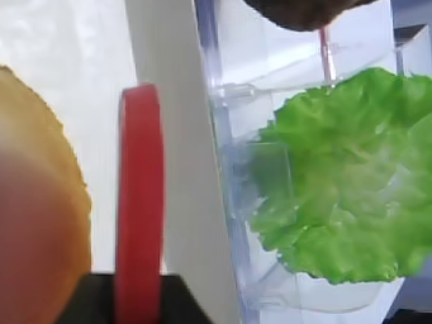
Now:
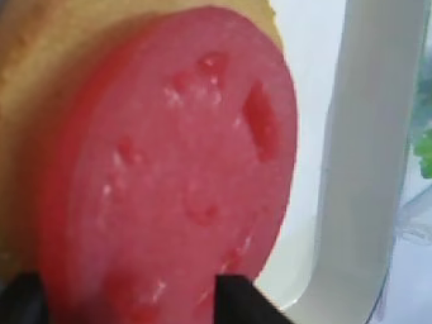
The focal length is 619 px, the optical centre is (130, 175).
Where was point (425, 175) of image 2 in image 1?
[266, 248]
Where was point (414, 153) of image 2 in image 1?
[252, 231]
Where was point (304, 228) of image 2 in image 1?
hidden
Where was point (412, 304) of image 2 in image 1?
out of view
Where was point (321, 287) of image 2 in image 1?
out of view
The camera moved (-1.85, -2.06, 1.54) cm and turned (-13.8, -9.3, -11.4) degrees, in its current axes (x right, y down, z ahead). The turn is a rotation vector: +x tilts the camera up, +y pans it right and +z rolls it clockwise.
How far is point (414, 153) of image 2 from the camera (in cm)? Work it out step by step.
Match in image 1: (252, 231)
Lens distortion: small
With the camera's turn undone = (252, 231) rotated by (13.8, 9.3, 11.4) degrees = (362, 116)
Parallax in x = 362 − 414 = -52 px
Pixels from centre = 362 − 130 = 232 px
Depth = (focal length × move right − pixels from centre × move ahead) / parallax = (619 × (-1.85) − 232 × 1.54) / (-52) = (-1145.15 − 357.28) / (-52) = -1502.43 / (-52) = 28.9 cm
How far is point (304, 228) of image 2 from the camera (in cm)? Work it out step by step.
Match in image 1: hidden, so can't triangulate
Depth ≈ 24.2 cm
